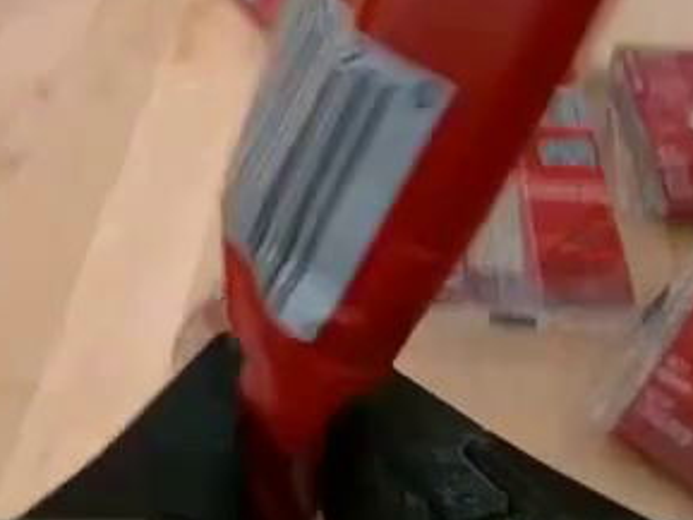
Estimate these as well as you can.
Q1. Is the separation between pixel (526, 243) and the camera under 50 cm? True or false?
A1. true

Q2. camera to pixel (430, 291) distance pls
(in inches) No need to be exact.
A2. It's roughly 3 in from the lens.

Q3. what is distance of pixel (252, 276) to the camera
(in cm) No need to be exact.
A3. 8 cm.

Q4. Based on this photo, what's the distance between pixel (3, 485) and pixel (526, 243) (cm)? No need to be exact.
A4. Estimated: 21 cm.

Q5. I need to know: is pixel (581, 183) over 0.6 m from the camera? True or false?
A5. false

